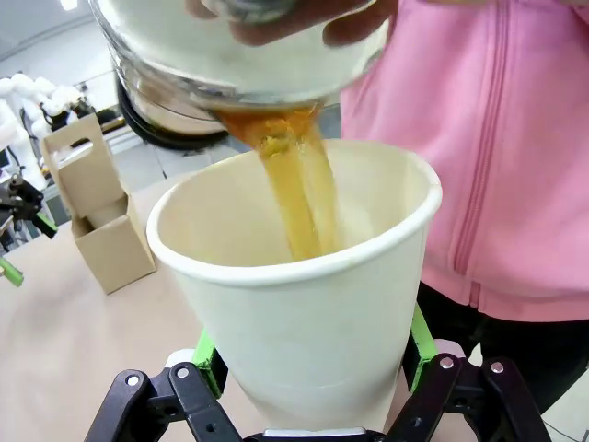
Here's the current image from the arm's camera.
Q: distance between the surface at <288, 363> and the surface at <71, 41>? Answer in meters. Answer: Best guess: 6.504 m.
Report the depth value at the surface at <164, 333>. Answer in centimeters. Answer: Estimated at 33.4 cm.
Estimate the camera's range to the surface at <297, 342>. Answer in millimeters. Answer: 81 mm.
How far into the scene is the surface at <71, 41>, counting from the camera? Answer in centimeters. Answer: The camera is 420.5 cm from the surface at <71, 41>.
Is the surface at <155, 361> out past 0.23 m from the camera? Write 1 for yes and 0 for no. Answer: 1
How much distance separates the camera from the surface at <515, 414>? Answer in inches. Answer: Looks like 2.6 in.
